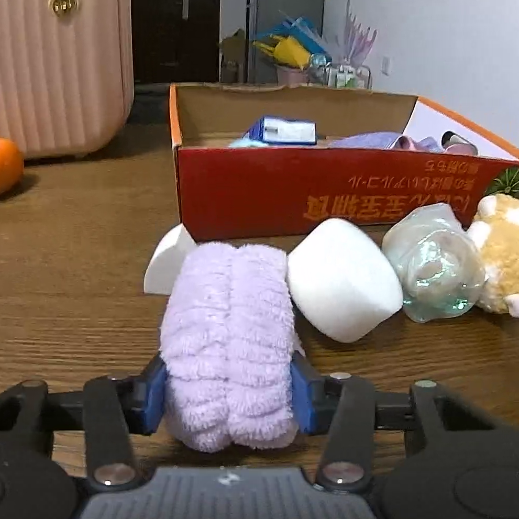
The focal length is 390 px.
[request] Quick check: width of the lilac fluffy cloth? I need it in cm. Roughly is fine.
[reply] 5 centimetres
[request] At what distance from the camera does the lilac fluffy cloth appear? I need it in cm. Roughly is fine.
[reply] 14 centimetres
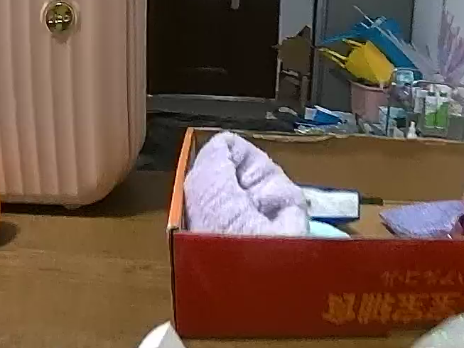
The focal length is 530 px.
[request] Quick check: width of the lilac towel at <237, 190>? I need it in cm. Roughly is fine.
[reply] 7 centimetres
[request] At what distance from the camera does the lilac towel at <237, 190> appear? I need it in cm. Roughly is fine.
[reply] 30 centimetres
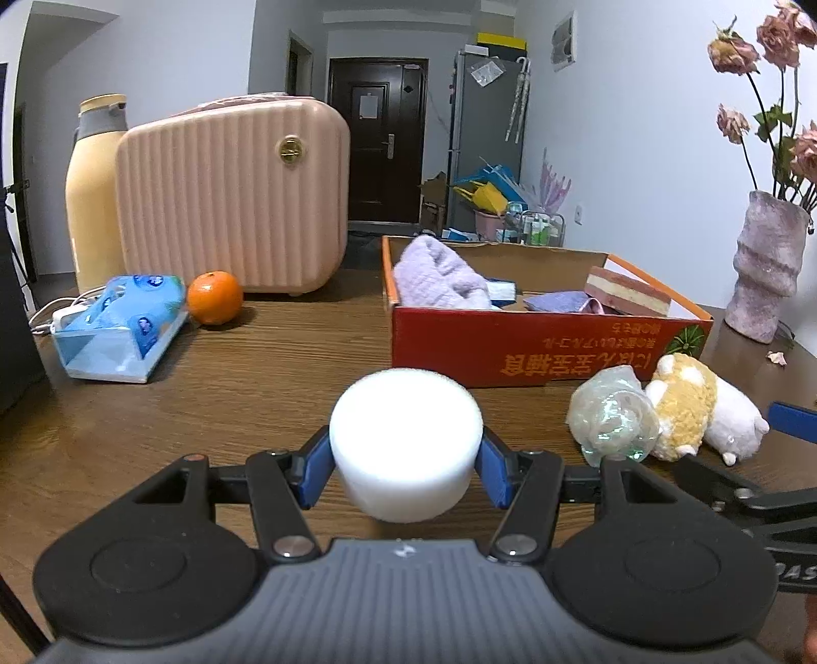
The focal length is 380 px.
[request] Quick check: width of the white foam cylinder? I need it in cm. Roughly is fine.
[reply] 5 centimetres
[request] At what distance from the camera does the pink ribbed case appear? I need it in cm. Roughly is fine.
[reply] 37 centimetres
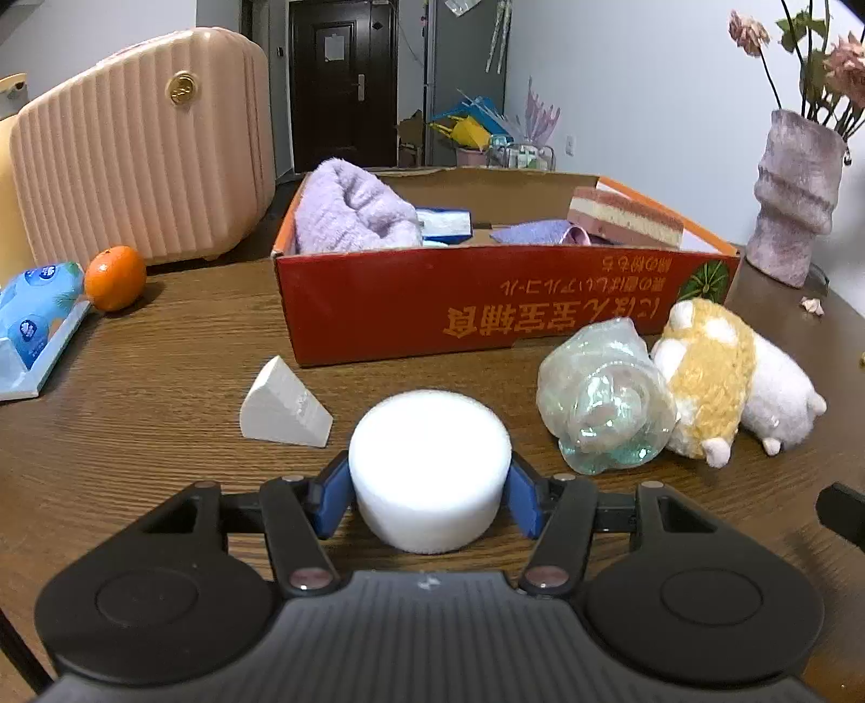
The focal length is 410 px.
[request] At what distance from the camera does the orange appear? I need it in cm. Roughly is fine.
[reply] 26 centimetres
